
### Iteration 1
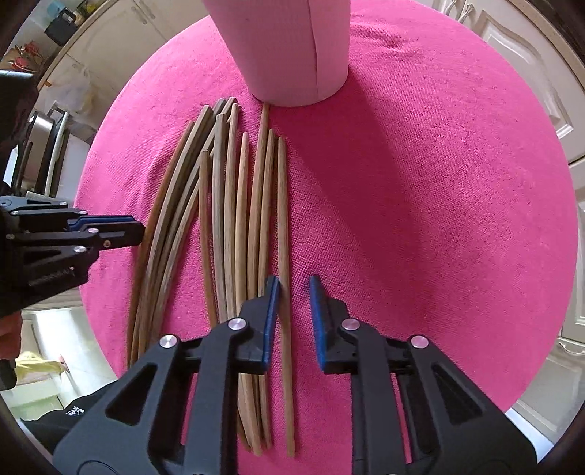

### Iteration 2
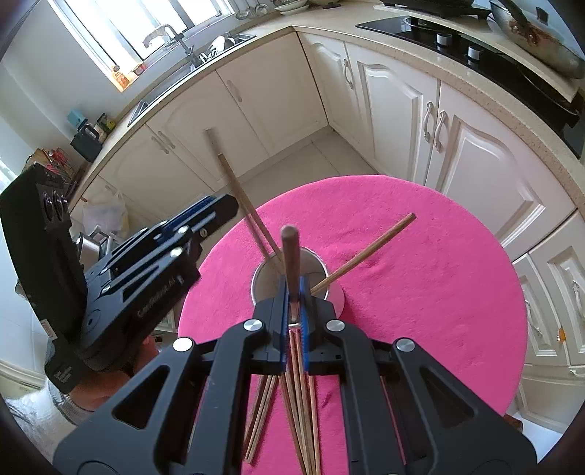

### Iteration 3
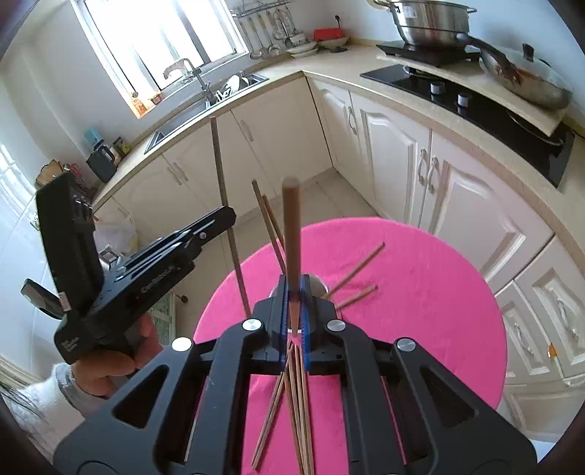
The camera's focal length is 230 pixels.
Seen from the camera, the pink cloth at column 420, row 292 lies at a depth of 311 millimetres.
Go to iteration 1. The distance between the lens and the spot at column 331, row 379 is 114 millimetres.
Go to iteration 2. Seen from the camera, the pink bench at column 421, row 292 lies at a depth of 251 millimetres.
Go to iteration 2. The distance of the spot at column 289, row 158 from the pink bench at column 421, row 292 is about 1290 millimetres.
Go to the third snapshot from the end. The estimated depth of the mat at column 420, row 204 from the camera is 121 millimetres.
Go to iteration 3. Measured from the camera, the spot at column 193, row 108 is 1276 millimetres away.
